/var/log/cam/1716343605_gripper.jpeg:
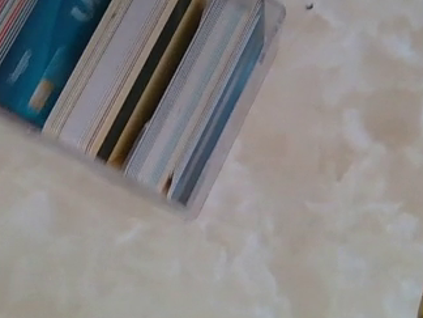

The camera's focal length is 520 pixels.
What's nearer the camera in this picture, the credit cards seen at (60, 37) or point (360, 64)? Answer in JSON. {"value": "credit cards seen at (60, 37)"}
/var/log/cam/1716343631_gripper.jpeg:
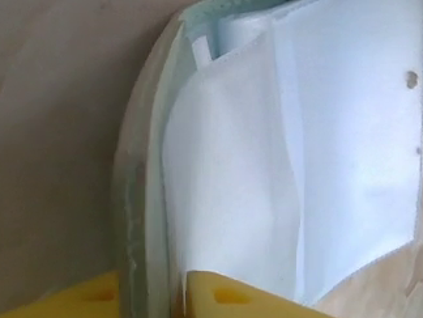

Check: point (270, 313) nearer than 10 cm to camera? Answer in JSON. {"value": true}
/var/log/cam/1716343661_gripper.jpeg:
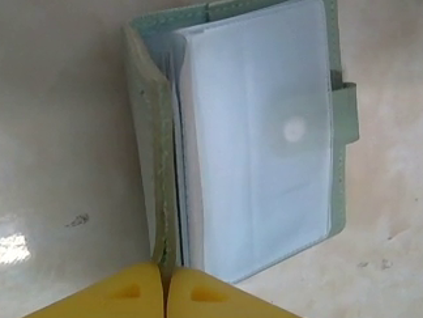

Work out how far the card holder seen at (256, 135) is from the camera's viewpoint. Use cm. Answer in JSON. {"value_cm": 17.3}
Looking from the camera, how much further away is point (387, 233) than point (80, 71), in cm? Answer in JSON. {"value_cm": 9.6}
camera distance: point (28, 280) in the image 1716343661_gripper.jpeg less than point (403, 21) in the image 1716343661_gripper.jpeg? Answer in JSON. {"value": true}
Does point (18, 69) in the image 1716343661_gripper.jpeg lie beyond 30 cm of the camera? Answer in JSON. {"value": false}
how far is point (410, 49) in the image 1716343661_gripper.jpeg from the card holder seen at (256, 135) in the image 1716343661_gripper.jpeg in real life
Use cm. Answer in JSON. {"value_cm": 9.3}
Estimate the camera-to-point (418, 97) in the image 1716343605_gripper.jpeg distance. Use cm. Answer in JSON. {"value_cm": 30.6}
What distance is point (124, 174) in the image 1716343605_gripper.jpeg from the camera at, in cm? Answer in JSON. {"value_cm": 20.6}
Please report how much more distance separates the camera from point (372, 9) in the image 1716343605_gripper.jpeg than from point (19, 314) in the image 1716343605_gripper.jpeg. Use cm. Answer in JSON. {"value_cm": 5.3}
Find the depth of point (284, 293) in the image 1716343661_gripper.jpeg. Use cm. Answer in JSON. {"value_cm": 21.9}
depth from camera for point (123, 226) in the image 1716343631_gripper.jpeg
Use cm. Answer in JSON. {"value_cm": 7.6}
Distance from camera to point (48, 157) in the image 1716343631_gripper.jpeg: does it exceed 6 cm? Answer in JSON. {"value": true}
